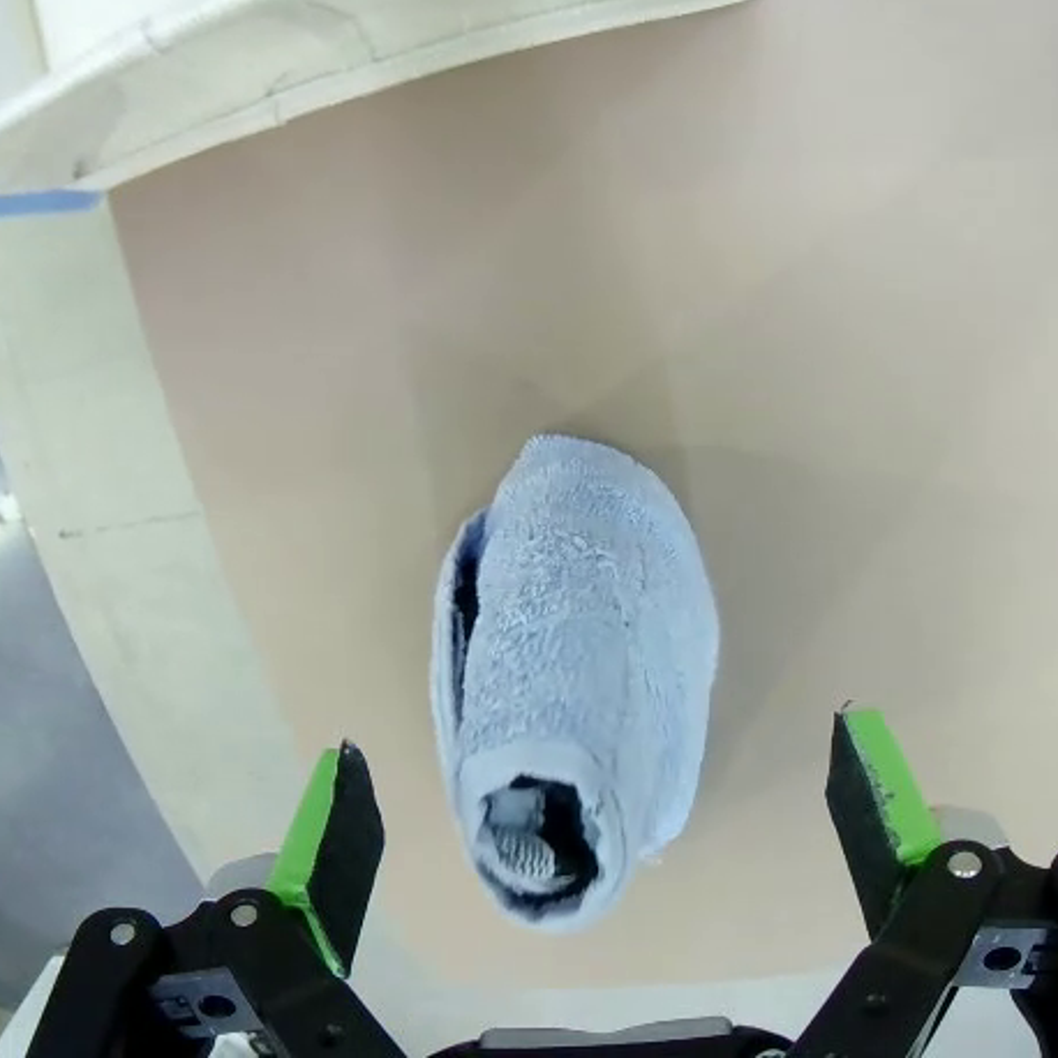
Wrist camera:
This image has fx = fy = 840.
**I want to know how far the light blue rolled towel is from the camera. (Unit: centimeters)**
approx. 14.4 centimetres

